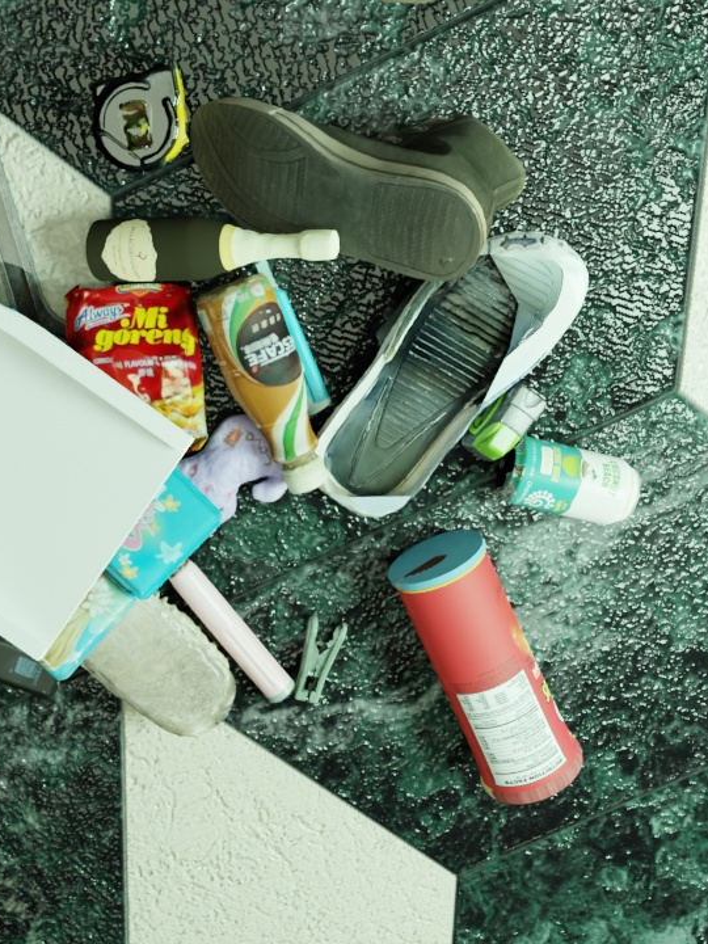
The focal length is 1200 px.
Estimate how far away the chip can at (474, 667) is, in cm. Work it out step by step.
Edges: (426, 539), (546, 798)
Actual size across the view ≈ 23.2 cm
Size in the image = √((546 - 426)² + (798 - 539)²) = 285 px
Distance = focal length × actual size / size in the image = 1200 × 23.2 / 285 = 97.7 cm
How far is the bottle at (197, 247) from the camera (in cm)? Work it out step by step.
Edges: (86, 250), (339, 250)
Actual size across the view ≈ 18.0 cm
Size in the image = 339 - 86 = 253 px
Distance = focal length × actual size / size in the image = 1200 × 18.0 / 253 = 85.4 cm
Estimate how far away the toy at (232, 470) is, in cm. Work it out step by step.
Edges: (216, 427), (277, 500)
Actual size across the view ≈ 7.5 cm
Size in the image = √((277 - 216)² + (500 - 427)²) = 95 px
Distance = focal length × actual size / size in the image = 1200 × 7.5 / 95 = 94.7 cm
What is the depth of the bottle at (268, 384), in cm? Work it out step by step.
Edges: (228, 283), (307, 492)
Actual size across the view ≈ 16.9 cm
Size in the image = √((307 - 228)² + (492 - 283)²) = 223 px
Distance = focal length × actual size / size in the image = 1200 × 16.9 / 223 = 90.9 cm
